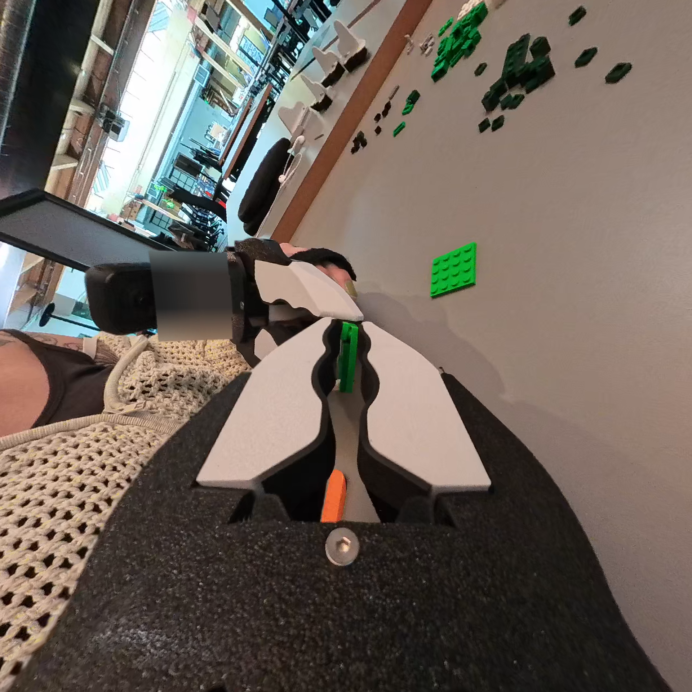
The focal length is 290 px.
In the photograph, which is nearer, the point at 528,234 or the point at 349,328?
the point at 349,328

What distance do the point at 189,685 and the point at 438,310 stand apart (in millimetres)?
197

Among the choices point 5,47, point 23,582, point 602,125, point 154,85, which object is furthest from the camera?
point 154,85

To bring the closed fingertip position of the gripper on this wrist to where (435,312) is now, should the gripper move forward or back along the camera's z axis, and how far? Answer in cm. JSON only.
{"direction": "forward", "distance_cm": 6.0}

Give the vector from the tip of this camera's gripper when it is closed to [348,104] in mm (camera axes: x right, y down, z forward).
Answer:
(3, -357, 297)

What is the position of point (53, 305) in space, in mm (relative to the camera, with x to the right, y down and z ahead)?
(-4750, -658, 4709)

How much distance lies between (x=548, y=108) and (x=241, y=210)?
0.569 m

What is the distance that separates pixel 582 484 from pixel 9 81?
5387 mm

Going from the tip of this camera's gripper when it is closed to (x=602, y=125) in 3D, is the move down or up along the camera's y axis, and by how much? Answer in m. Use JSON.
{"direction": "up", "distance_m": 0.112}

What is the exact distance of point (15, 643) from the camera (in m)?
0.125

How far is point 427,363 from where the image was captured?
99 mm

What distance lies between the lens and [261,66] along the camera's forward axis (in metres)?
4.029

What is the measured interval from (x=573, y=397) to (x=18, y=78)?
219.55 inches

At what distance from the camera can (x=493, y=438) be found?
7.3 cm

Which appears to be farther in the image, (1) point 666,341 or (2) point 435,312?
(2) point 435,312

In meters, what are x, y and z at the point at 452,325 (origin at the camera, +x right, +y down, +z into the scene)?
(0.069, -0.013, 0.189)

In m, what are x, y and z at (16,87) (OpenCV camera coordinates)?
(-3.593, -2.826, 3.169)

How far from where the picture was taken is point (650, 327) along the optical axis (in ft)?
0.380

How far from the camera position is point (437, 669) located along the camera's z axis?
0.124ft

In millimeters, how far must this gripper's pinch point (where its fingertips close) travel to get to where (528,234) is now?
123

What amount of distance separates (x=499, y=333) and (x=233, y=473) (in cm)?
15.2

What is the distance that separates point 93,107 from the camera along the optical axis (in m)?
4.622

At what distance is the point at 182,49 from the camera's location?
183.30 inches

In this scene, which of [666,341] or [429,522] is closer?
[429,522]

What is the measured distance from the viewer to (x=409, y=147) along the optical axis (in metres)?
0.311

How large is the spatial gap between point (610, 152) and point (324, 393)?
193mm

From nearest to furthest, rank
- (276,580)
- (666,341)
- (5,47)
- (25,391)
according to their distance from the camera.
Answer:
(276,580), (666,341), (25,391), (5,47)
